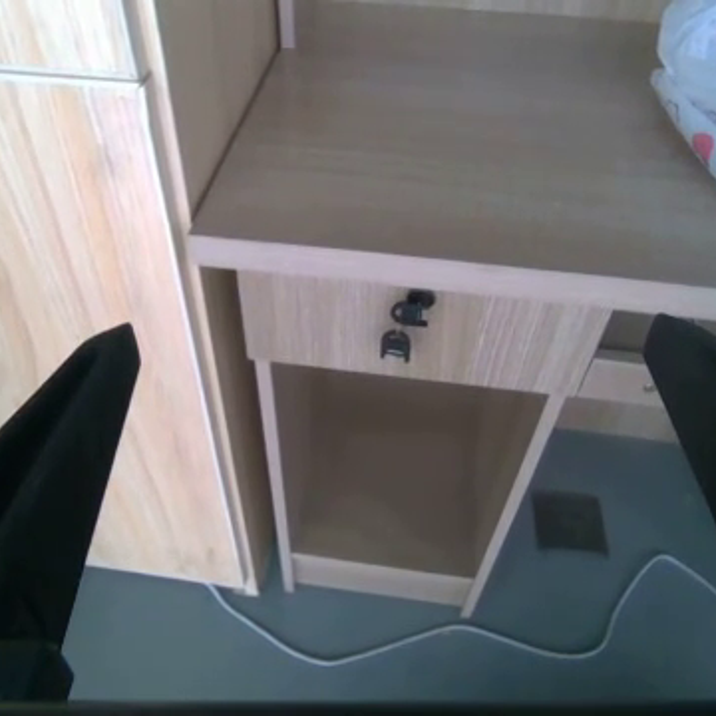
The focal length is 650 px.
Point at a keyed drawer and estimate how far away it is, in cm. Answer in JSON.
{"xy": [512, 345], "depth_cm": 51.1}
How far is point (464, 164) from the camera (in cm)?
52.0
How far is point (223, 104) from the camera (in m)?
0.505
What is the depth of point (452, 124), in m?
0.557
